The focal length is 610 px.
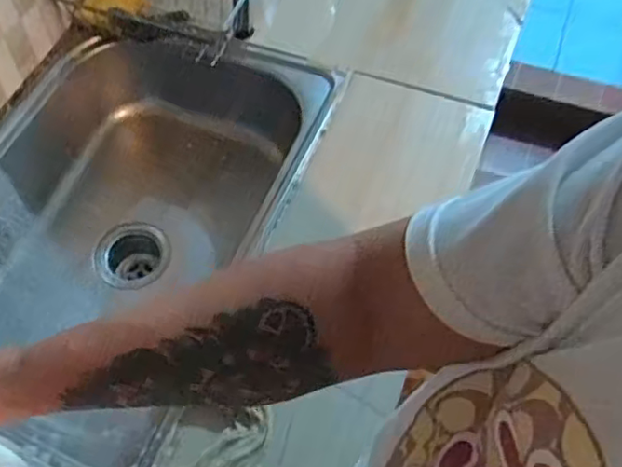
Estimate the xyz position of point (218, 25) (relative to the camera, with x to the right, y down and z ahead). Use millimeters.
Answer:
(-139, -304, 888)

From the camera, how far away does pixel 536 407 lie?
11.59 inches

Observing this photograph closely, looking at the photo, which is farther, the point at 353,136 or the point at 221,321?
the point at 353,136

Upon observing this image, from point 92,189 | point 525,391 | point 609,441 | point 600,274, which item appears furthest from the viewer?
point 92,189

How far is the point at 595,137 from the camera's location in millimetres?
310

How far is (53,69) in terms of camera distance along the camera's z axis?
81.0 cm

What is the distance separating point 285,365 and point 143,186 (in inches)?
26.68

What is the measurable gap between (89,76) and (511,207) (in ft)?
2.35

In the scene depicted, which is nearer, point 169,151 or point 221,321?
point 221,321

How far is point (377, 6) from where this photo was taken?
3.592ft

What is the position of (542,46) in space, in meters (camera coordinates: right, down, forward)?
(0.634, -0.527, 1.869)

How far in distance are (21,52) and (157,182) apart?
29.1 centimetres

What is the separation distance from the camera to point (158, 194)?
0.97m

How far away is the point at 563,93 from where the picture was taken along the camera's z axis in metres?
1.43

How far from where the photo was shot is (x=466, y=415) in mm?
388

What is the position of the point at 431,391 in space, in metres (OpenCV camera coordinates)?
(0.075, 0.102, 0.414)

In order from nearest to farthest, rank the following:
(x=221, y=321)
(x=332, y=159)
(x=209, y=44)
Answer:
(x=221, y=321) < (x=209, y=44) < (x=332, y=159)

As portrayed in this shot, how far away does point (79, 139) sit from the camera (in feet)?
2.98

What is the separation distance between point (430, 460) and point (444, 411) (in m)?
0.03

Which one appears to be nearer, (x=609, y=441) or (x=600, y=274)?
(x=609, y=441)

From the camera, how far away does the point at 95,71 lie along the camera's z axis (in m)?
0.85

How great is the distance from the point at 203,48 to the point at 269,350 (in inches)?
21.39

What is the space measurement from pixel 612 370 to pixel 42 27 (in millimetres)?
772
